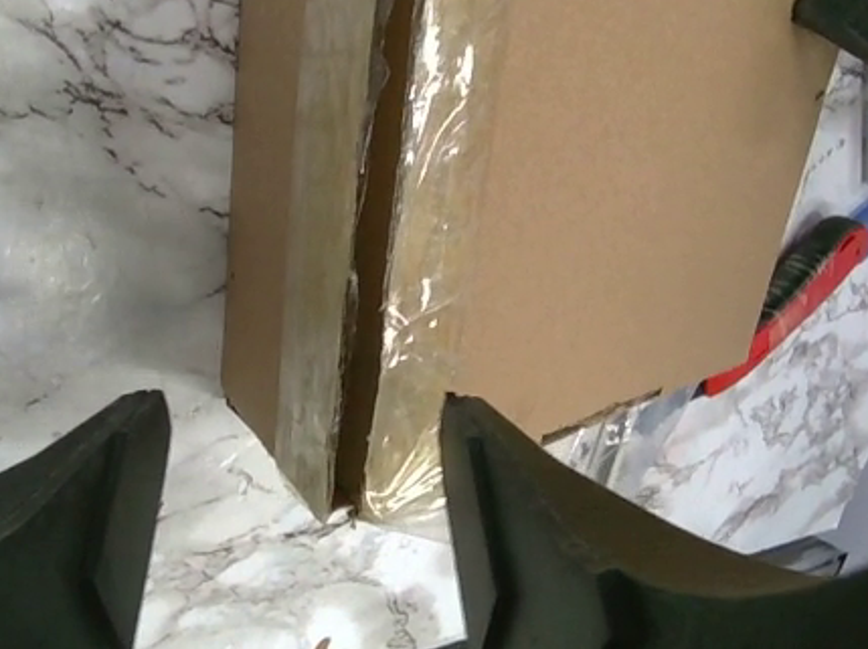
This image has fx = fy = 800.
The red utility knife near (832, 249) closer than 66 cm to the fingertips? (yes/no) yes
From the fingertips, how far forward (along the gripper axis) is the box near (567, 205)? 5 cm
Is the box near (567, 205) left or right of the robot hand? right
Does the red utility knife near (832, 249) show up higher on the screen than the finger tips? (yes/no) yes
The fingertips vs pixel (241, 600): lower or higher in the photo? higher
